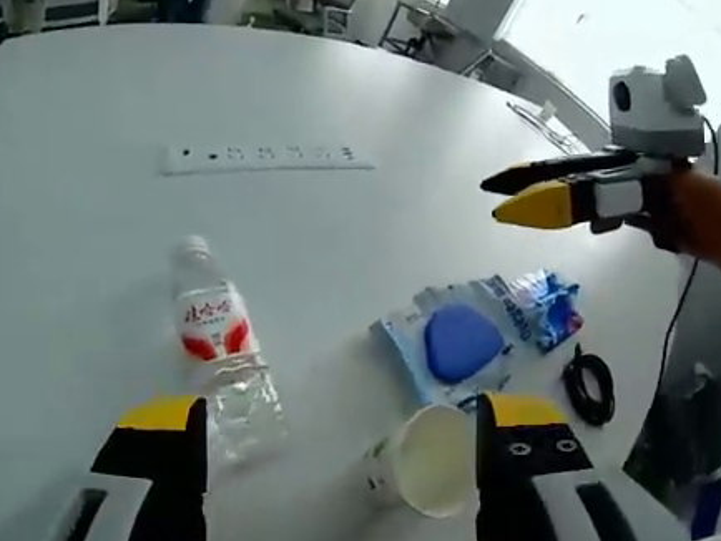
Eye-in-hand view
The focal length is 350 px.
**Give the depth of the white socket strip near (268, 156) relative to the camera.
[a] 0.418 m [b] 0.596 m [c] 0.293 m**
[a]

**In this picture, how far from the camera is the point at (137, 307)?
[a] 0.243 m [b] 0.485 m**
[a]

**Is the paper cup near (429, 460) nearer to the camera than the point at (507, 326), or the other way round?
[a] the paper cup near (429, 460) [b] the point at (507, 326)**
[a]

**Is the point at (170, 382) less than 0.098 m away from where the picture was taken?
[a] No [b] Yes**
[a]

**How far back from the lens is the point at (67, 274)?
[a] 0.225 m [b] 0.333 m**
[a]

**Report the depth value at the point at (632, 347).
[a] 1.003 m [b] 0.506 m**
[b]

